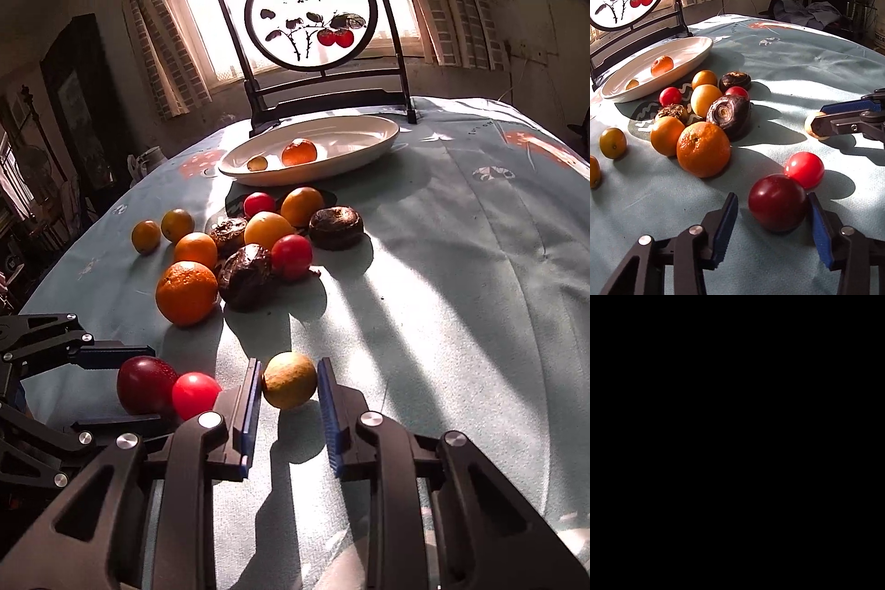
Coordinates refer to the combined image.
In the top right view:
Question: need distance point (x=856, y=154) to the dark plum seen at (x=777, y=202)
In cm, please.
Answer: I'd say 9.7 centimetres.

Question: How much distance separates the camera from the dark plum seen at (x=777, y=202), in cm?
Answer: Roughly 9.7 centimetres from the viewpoint.

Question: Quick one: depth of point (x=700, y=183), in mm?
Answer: It's about 150 millimetres away.

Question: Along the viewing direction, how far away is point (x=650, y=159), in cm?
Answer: 18.0 centimetres from the camera.

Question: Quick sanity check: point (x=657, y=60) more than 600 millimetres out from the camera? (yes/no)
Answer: no

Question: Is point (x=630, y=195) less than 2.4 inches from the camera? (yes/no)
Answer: no

